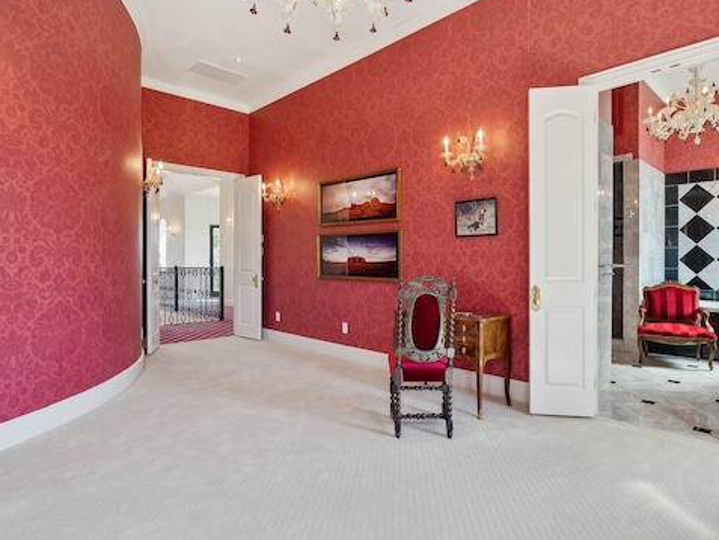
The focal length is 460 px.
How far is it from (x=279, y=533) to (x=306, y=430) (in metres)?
1.34

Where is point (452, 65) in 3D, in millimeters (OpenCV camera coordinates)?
(968, -2093, 4716)

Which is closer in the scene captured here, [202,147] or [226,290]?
[202,147]

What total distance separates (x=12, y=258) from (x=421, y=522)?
3224mm

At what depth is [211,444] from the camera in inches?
128

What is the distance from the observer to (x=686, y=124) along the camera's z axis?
17.6ft

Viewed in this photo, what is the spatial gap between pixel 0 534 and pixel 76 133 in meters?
2.97

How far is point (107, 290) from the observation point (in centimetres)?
435

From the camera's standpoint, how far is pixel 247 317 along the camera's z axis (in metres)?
7.65

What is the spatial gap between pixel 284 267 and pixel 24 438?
418cm

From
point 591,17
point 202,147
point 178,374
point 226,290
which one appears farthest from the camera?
point 226,290

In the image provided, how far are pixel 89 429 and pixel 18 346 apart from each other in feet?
2.59

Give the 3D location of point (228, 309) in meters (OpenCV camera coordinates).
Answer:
(-3.02, 0.94, 10.81)

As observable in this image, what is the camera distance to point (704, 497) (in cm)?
239

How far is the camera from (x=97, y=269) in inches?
165

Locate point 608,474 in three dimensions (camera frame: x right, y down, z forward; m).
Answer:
(1.51, 1.23, 2.68)

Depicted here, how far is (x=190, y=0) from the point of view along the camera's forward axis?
4.84 meters

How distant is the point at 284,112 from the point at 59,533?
6083 millimetres

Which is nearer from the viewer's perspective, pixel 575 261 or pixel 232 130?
pixel 575 261

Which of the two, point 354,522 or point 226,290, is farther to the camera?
point 226,290

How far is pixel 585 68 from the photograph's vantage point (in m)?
3.78

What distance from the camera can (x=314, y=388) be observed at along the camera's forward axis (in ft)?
15.3

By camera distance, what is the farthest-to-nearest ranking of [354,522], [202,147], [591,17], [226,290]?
[226,290] → [202,147] → [591,17] → [354,522]
